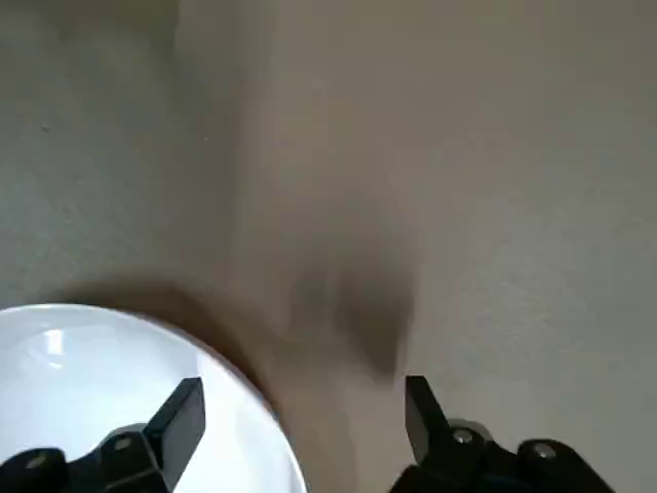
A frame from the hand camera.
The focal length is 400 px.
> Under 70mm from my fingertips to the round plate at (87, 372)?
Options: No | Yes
No
